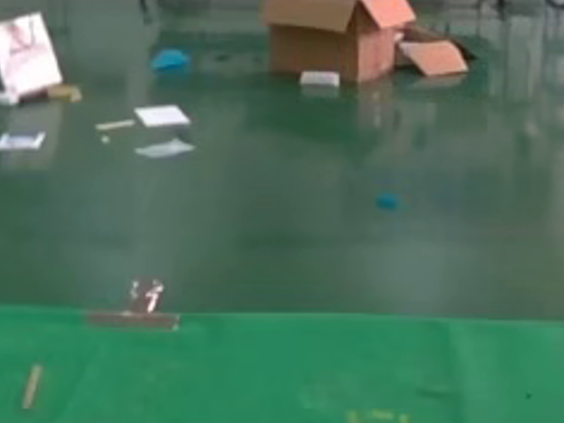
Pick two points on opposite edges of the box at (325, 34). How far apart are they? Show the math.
Real size ≈ 56.7 cm
Opposite edges: (272, 32), (396, 38)
Size in pixels = sqrt((396 - 272)^2 + (38 - 32)^2) = 124 px
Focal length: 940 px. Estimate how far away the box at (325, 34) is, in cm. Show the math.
Distance from the camera = focal length * real size / size in pixels = 940 * 56.7 / 124 = 429.8 cm
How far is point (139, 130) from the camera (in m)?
3.590
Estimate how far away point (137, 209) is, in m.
2.884
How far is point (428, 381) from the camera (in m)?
0.651
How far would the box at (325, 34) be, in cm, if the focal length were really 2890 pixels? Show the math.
Distance from the camera = focal length * real size / size in pixels = 2890 * 56.7 / 124 = 1321.5 cm
